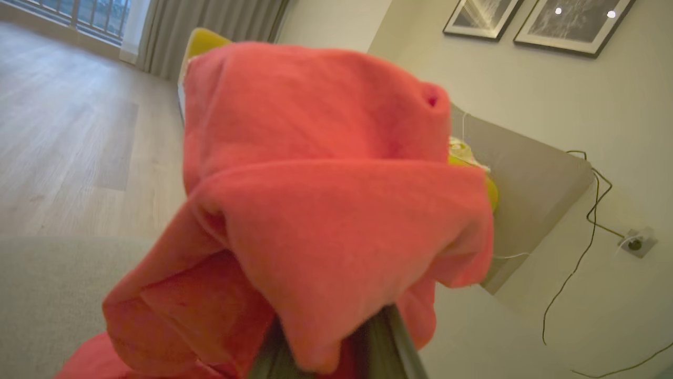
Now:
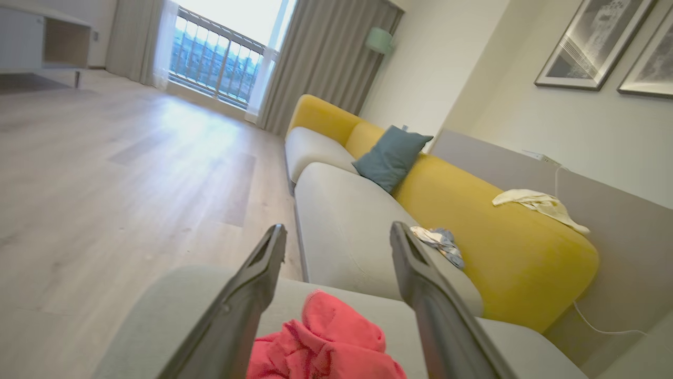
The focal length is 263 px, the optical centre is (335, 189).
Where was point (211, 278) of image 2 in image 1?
[48, 260]
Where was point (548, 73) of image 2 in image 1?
[454, 23]
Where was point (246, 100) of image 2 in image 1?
[118, 33]
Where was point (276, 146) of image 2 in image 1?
[166, 92]
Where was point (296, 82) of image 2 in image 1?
[186, 13]
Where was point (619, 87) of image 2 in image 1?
[515, 39]
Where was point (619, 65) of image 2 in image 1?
[514, 18]
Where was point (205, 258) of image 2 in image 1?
[70, 234]
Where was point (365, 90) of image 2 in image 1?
[274, 31]
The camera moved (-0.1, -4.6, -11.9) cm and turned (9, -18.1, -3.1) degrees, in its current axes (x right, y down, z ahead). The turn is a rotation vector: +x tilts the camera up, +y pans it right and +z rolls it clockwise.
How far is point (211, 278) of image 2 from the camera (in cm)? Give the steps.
In image 1: (48, 260)
Lens distortion: too large to triangulate
Depth ≈ 46.2 cm
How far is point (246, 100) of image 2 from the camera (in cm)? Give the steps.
In image 1: (118, 33)
Lens distortion: too large to triangulate
Depth ≈ 351.6 cm
